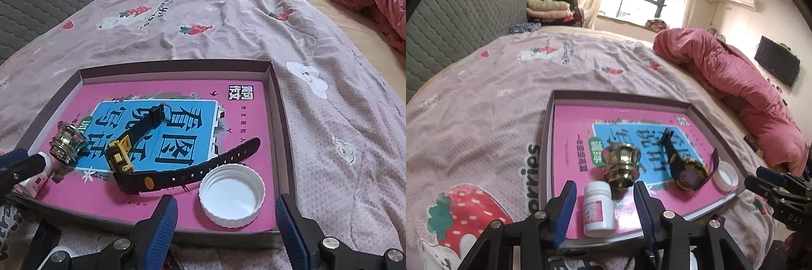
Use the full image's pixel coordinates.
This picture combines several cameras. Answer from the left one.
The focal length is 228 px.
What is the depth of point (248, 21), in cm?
48.7
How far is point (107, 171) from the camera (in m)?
0.202
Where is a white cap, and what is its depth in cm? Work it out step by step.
Location: (231, 195)
Edges: (201, 182), (261, 207)
Size in pixels = √((261 − 201)² + (207 − 182)²) = 65 px
Physical size ≈ 5.1 cm
Depth = focal length × physical size / size in pixels = 228 × 5.1 / 65 = 17.9 cm
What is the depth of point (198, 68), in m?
0.300
